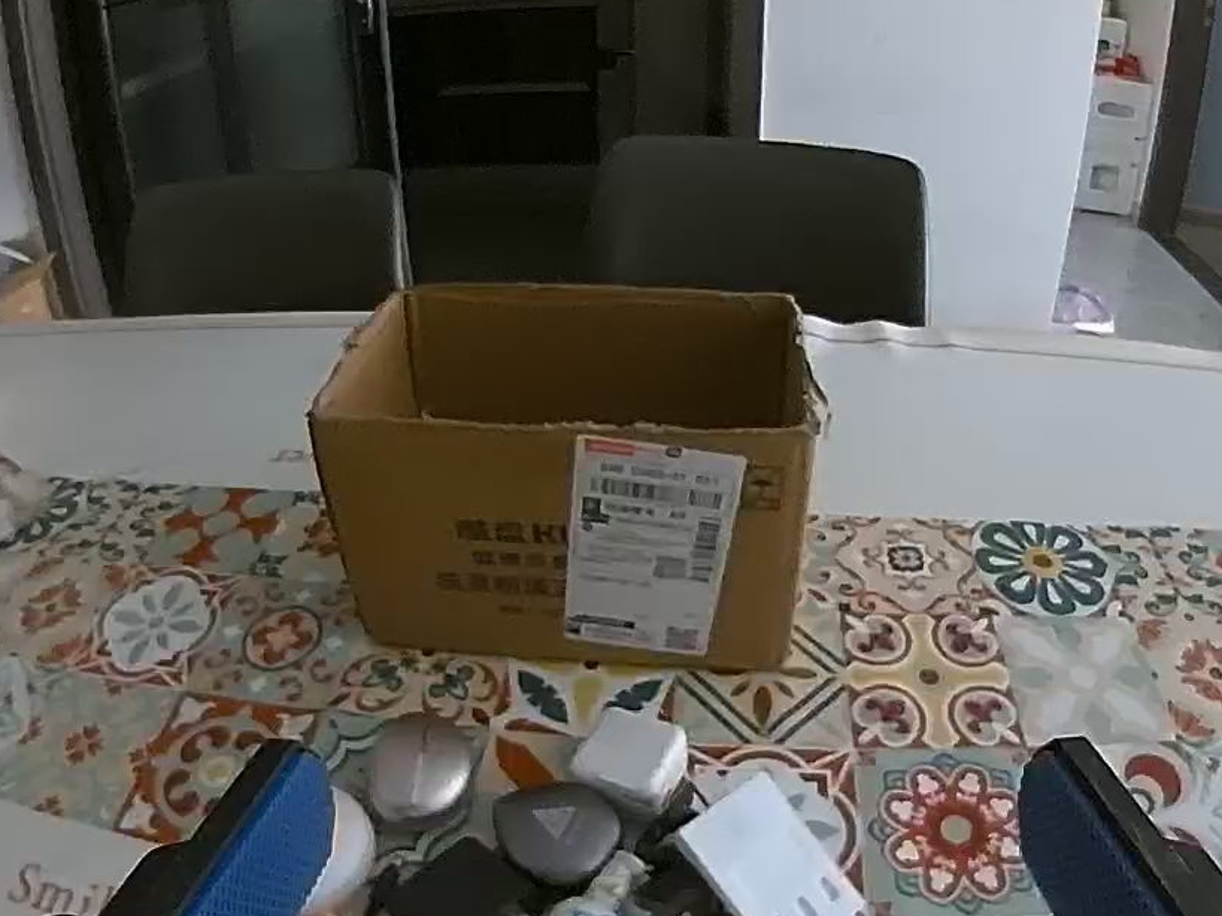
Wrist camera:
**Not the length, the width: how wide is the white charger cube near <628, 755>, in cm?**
Looks like 5 centimeters.

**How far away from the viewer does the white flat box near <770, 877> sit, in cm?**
Around 36 centimeters.

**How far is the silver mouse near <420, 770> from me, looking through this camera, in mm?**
403 millimeters or so.

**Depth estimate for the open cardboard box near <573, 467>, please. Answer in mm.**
Approximately 416 millimeters.

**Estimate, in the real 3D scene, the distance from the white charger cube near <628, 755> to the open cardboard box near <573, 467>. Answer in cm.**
My estimate is 13 centimeters.

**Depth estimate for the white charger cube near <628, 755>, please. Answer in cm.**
That's 41 centimeters.

